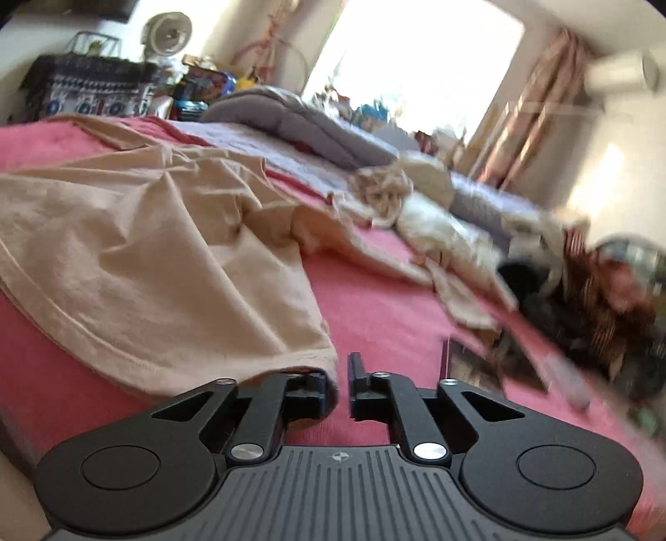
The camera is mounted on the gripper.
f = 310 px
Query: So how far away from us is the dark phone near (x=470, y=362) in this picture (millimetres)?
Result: about 283 mm
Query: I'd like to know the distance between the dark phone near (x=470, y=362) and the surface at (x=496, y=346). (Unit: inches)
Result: about 4.9 in
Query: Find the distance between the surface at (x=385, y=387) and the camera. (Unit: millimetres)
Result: about 91 mm
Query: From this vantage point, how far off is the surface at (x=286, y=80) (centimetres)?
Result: about 216.5 cm
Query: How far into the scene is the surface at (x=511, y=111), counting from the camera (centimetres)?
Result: about 189.6 cm
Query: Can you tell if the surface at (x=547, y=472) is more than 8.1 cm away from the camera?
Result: nope
